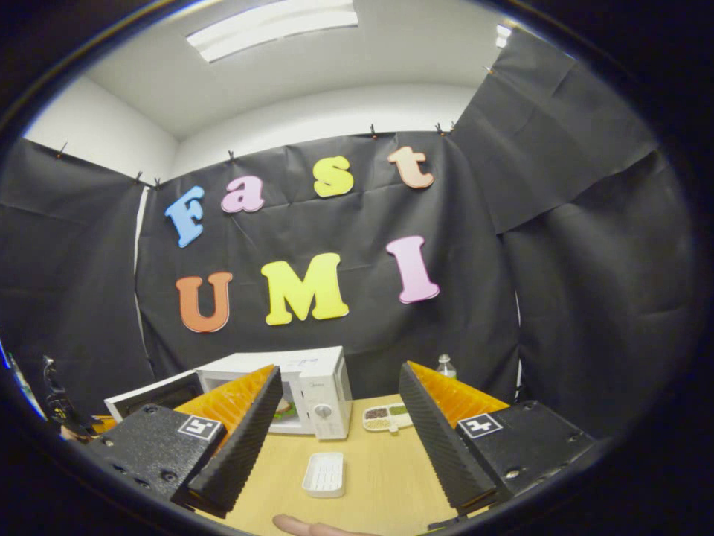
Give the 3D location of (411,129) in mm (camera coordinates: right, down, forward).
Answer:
(350, -930, 1170)

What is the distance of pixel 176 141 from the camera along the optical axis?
1605 millimetres

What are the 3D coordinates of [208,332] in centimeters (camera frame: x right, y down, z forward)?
(-69.1, 34.5, 92.1)

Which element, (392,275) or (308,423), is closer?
(308,423)

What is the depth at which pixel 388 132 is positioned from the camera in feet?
3.760

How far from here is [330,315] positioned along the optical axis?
0.970 m

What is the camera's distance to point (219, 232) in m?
1.027

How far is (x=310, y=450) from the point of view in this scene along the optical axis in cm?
43.8

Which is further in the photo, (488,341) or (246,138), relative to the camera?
(246,138)

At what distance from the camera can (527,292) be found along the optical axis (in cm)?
79.4

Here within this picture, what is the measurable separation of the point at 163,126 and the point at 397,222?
2.555 meters

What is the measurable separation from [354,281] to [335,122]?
133.3 cm

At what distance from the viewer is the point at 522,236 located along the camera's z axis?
785mm

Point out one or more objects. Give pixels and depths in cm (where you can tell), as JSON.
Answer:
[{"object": "white rectangular dish", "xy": [324, 473]}, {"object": "wooden table", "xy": [374, 476]}, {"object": "small divided dish", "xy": [385, 417], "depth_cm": 60.1}, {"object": "white microwave", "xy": [320, 383], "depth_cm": 49.6}, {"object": "sandwich", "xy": [285, 409], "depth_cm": 57.5}]

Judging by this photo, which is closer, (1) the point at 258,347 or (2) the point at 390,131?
(1) the point at 258,347

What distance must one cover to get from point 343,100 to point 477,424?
2176mm

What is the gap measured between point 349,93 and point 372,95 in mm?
226

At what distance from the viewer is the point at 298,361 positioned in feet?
2.084
